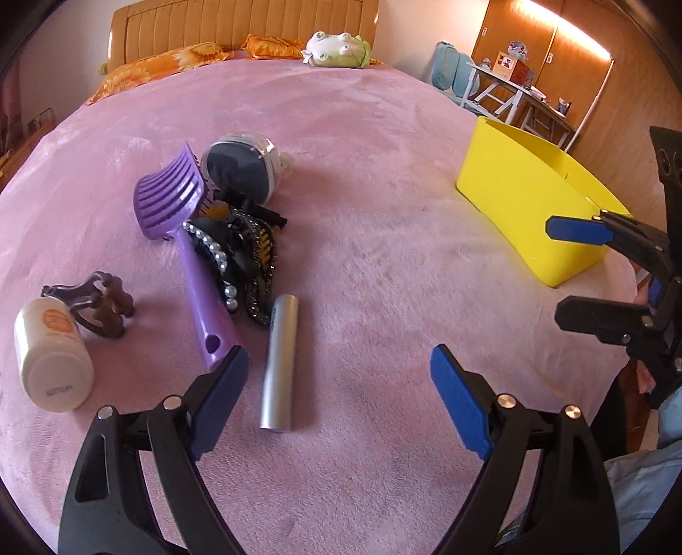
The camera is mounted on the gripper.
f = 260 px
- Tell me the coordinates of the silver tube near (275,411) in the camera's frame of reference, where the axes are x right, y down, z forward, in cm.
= (-3.2, 6.6, 11.8)
